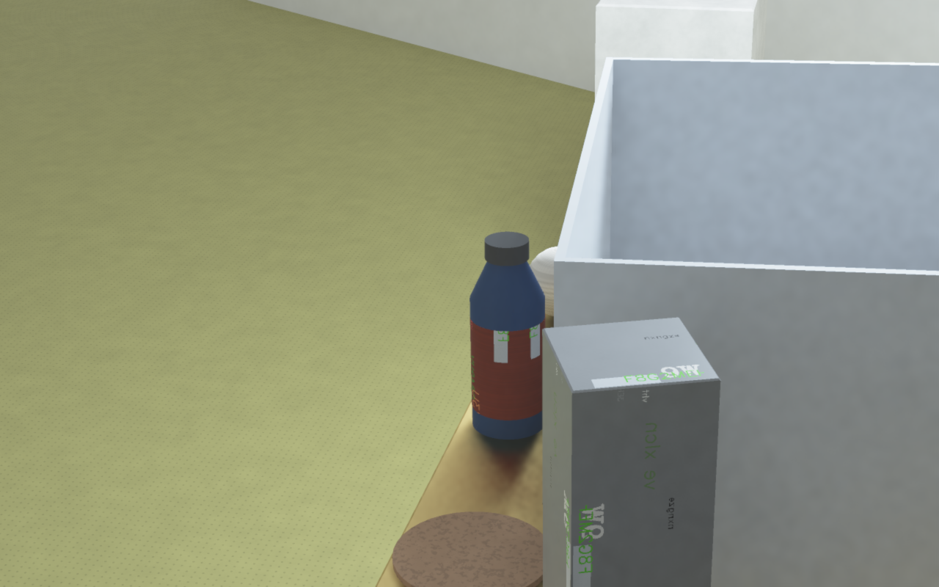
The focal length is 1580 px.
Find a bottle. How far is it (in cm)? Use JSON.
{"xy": [507, 341], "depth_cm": 106.1}
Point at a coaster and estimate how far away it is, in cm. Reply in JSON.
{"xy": [469, 552], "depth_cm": 95.4}
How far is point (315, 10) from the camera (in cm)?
556.2
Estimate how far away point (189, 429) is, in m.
2.77
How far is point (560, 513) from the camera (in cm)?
73.2
